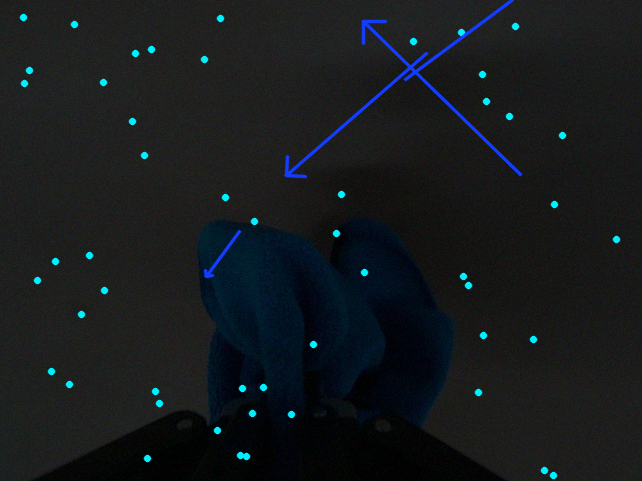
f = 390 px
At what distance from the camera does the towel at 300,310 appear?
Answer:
That's 12.9 centimetres.
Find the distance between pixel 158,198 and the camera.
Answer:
The depth is 33.8 centimetres.
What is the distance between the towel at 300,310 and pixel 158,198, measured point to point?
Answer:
Best guess: 25.6 centimetres.
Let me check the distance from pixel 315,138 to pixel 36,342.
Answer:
Roughly 43.5 centimetres.
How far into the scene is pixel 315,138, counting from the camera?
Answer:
It's about 28.5 centimetres away.
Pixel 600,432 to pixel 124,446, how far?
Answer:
The distance is about 39.3 centimetres.
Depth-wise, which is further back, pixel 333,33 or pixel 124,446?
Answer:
Pixel 333,33 is the farther one.
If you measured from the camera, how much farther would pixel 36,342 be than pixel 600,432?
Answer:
The gap is 13.0 centimetres.
